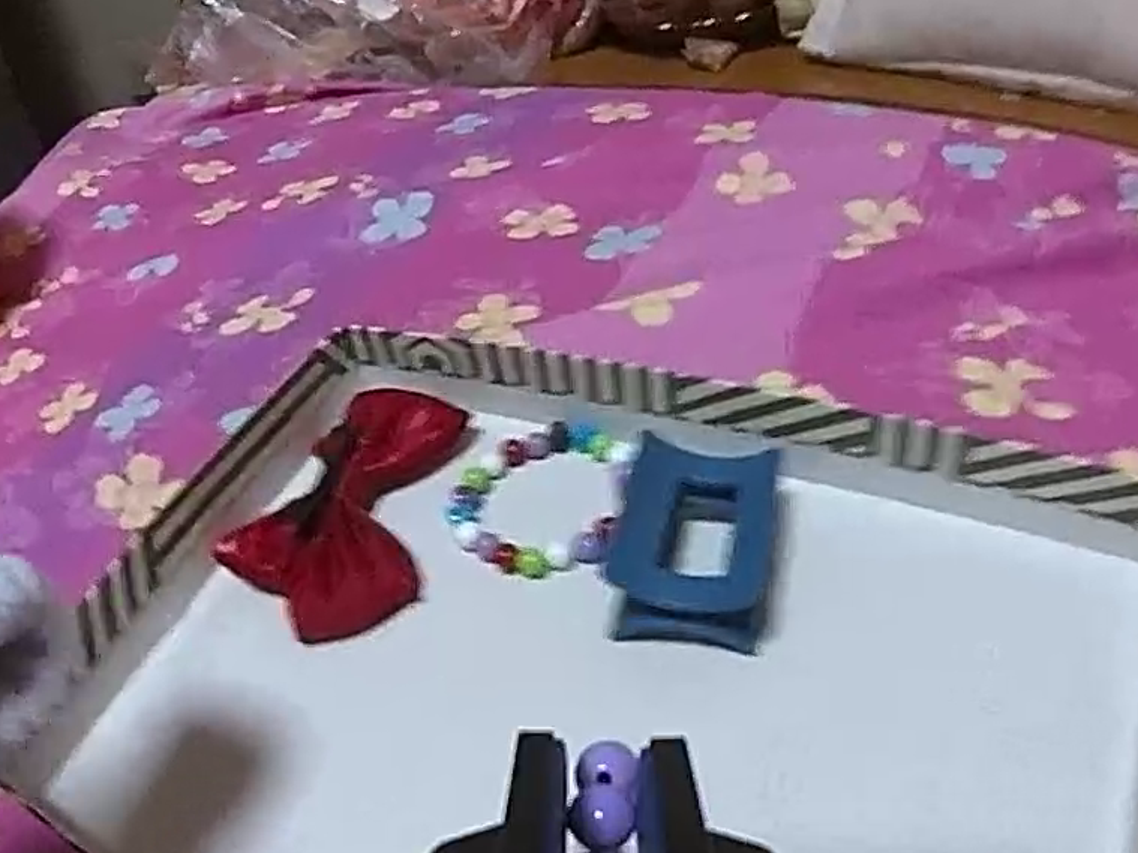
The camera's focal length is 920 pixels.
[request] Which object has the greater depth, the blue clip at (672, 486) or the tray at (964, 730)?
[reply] the blue clip
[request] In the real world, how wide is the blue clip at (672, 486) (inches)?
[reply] 1.9 inches
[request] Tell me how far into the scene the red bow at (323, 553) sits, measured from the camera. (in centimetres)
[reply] 30.2 centimetres
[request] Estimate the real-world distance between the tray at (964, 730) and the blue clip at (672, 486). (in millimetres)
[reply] 116 millimetres
